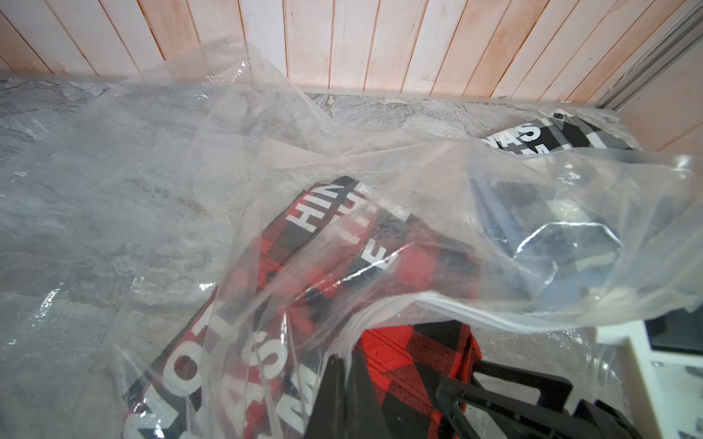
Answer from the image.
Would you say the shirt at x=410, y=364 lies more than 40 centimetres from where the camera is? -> no
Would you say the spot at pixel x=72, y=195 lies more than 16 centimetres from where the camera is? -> yes
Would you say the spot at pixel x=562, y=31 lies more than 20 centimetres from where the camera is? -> yes
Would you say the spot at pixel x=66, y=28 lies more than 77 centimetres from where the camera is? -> no
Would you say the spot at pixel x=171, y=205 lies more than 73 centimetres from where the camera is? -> no
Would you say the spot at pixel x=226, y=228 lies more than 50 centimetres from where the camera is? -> no
